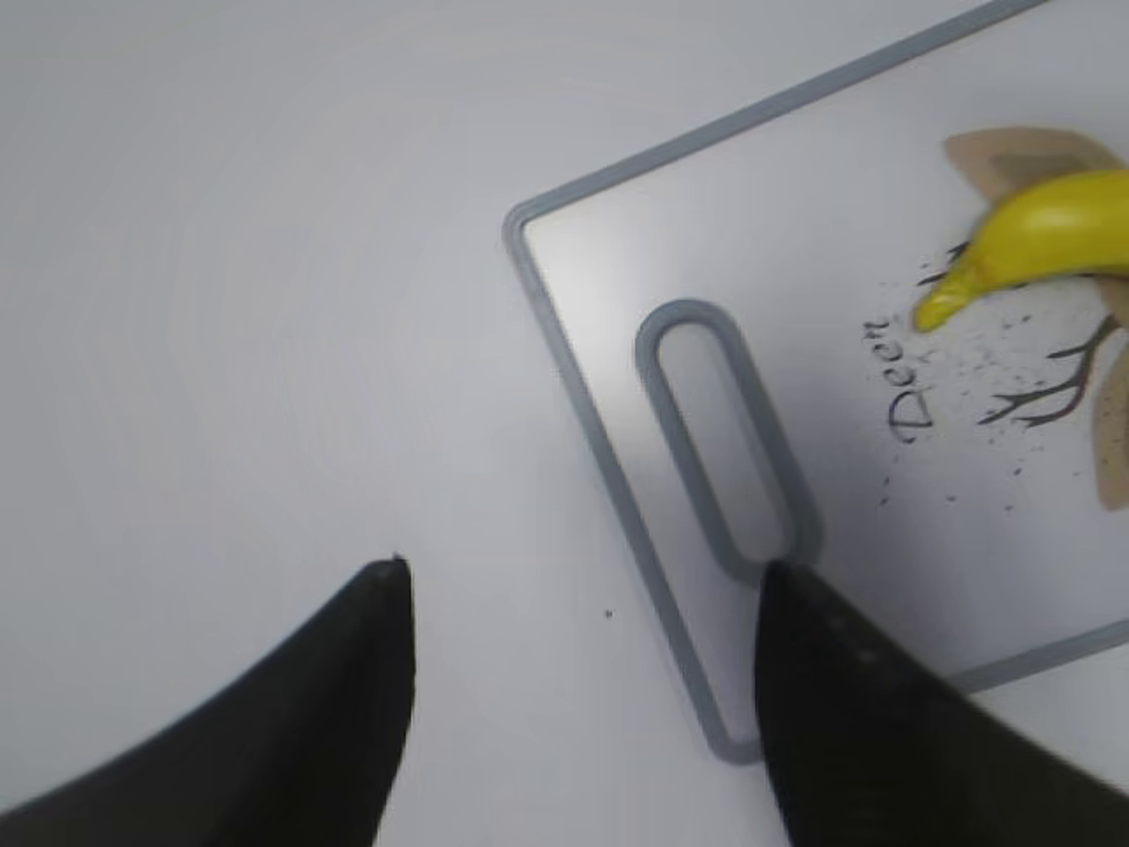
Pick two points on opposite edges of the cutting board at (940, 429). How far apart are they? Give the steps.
True size ≈ 22.2 cm
Edge pixels: (802, 87), (1037, 669)
Size in the image = √((1037 - 802)² + (669 - 87)²) = 628 px
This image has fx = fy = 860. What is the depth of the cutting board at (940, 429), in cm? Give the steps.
Distance from the camera = focal length · true size / size in the image = 860 · 22.2 / 628 = 30.4 cm
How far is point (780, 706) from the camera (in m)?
0.108
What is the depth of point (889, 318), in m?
0.307
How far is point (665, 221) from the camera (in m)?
0.316
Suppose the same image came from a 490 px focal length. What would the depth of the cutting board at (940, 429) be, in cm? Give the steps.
Distance from the camera = focal length · true size / size in the image = 490 · 22.2 / 628 = 17.3 cm
